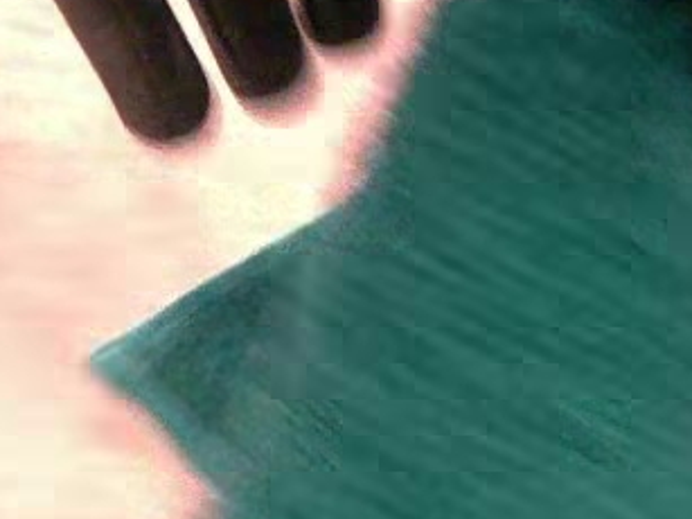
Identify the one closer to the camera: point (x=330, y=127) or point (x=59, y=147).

Point (x=59, y=147)

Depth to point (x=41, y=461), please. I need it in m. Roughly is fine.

Around 0.61 meters

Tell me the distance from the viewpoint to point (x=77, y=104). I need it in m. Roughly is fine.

Around 0.64 meters

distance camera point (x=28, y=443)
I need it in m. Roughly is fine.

Around 0.60 meters

